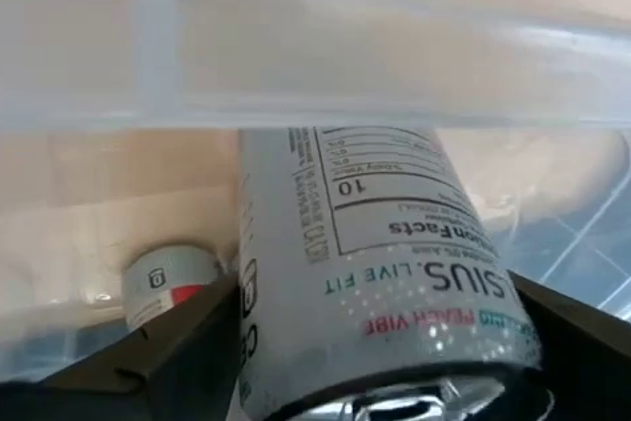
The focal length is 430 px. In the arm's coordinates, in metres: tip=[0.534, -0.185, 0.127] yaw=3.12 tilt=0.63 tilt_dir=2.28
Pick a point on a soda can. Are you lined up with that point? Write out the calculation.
Soda can: pixel (377, 288)
Where the gripper would land if it went straight down: (225, 89)
Error right in the picture ≈ -0.010 m (measured parallel to the ground, though from here the point appears right of the landing spot)
Error up in the picture ≈ 0.032 m (measured parallel to the ground, though from here the point appears below the landing spot)
Picture right, in the arm's axes = (cos(yaw), sin(yaw)) = (cos(3.12), sin(3.12)) = (-1.000, 0.022)
Picture up, in the arm's axes = (-sin(yaw), cos(yaw)) = (-0.022, -1.000)
Move = error right · picture right + error up · picture up = -0.010 · (-1.000, 0.022) + 0.032 · (-0.022, -1.000) = (0.009, -0.032) m
Goal = tip + move = (0.534, -0.185) + (0.009, -0.032) = (0.543, -0.217) m
Distance to move = √(0.009² + (-0.032)²) = 0.033 m
Lined up (within 0.02 m)? 0.033 ≥ 0.02, so no
